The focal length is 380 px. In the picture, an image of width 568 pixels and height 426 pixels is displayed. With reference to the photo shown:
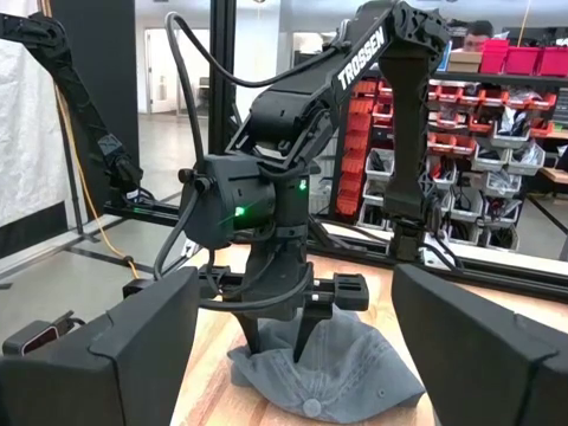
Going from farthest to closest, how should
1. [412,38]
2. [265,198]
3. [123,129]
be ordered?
[123,129], [412,38], [265,198]

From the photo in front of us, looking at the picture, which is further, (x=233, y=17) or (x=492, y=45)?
(x=492, y=45)

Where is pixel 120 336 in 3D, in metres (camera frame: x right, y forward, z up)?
(-0.028, 0.063, -0.021)

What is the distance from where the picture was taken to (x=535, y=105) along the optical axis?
1.93 metres

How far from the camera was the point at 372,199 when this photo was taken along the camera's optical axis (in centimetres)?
254.0

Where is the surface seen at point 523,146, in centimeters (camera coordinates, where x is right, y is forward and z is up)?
(120.4, 200.5, 33.7)

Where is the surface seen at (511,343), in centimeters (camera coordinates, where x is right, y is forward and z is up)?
(3.7, 6.4, -2.1)

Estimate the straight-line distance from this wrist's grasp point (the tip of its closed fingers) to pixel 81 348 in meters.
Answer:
0.06

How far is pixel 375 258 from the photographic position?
27.18 inches

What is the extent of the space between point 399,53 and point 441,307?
18.95 inches

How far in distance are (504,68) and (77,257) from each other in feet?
8.97

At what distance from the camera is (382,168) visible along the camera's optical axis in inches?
99.36

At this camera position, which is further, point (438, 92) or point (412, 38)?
point (438, 92)

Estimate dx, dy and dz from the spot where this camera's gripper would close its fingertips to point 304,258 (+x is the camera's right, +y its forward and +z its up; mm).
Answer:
(17, 263, -25)

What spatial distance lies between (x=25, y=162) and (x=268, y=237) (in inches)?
99.95

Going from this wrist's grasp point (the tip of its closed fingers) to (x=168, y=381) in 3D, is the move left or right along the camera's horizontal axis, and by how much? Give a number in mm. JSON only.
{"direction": "left", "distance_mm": 27}

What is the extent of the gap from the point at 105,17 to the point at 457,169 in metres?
2.46

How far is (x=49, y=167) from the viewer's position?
8.038 feet

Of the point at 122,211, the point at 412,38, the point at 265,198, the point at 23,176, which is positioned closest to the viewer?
the point at 265,198

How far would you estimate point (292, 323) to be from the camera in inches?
17.32

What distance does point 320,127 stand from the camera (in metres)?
0.34

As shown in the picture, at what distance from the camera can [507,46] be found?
1.93 metres

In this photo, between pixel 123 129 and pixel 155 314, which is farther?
pixel 123 129

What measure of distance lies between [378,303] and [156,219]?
1.646ft

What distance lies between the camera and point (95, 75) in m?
2.50

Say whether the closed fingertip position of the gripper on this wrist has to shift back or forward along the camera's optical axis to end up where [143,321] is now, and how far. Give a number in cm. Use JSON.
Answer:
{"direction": "back", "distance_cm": 4.1}

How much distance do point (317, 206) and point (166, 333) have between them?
311.6cm
